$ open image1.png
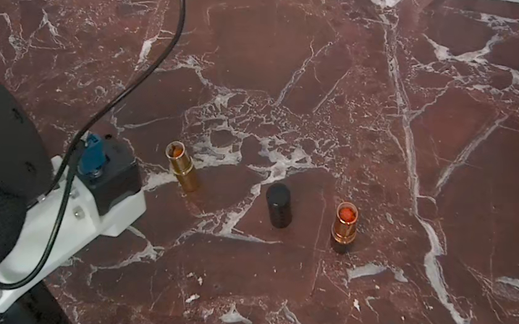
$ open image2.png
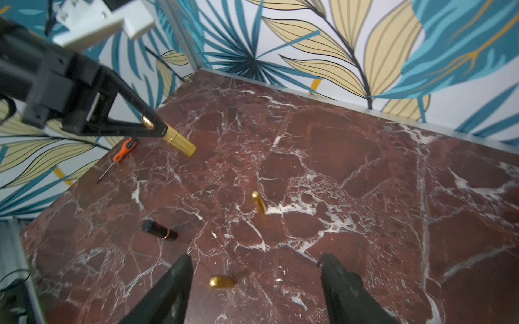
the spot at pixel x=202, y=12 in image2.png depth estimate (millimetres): 573
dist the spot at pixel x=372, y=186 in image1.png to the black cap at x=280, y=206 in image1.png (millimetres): 101
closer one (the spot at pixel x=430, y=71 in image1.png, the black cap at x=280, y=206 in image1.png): black cap at x=280, y=206 in image1.png
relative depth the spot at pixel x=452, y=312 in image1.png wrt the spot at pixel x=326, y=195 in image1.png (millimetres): -55
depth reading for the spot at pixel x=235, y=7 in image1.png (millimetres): 514
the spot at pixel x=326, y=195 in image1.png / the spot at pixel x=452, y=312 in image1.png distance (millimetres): 135
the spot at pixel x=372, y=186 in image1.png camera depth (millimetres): 391
